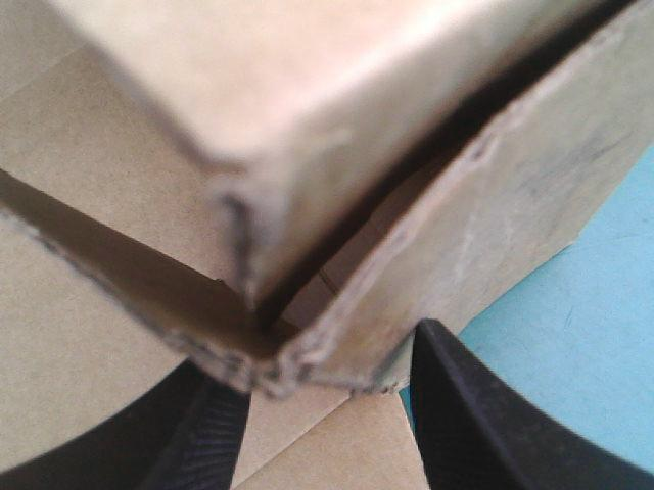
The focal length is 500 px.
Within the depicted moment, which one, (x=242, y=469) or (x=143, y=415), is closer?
(x=143, y=415)

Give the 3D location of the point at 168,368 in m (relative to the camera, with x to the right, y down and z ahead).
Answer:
(-0.074, 0.069, 0.238)

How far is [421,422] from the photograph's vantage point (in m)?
0.109

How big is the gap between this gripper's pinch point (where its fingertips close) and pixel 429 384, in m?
0.028

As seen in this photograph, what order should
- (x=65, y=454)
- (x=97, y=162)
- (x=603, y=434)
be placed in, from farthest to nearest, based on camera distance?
(x=97, y=162), (x=603, y=434), (x=65, y=454)

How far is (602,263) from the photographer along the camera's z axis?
228 mm

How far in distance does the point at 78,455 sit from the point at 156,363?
185mm

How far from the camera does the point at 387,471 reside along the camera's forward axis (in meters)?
0.209

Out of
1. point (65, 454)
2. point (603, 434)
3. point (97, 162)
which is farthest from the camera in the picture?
point (97, 162)

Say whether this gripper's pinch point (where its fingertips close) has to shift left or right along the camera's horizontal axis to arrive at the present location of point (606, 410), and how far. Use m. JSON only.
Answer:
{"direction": "right", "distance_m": 0.112}

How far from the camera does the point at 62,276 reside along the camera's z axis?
26.3 centimetres

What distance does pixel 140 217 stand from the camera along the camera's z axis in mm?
268

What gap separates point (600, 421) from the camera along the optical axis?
0.671ft

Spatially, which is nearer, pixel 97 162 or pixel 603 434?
pixel 603 434

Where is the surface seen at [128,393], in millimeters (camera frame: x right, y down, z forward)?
(-92, 81, 237)

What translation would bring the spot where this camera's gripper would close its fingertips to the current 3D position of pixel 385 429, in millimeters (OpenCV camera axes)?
(24, 56, 92)

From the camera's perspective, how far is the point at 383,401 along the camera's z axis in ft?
0.712

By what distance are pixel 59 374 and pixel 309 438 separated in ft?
0.413

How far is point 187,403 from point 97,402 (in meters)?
0.188

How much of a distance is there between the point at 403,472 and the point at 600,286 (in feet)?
0.384

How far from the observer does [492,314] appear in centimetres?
22.6

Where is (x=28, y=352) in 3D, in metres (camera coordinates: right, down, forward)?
(-0.148, 0.065, 0.253)

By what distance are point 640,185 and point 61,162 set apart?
30.0cm

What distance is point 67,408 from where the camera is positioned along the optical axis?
0.786ft

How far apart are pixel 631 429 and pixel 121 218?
0.833 feet

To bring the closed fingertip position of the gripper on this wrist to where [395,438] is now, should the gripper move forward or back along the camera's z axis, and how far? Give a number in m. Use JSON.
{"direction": "forward", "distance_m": 0.090}

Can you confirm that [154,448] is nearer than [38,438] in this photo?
Yes
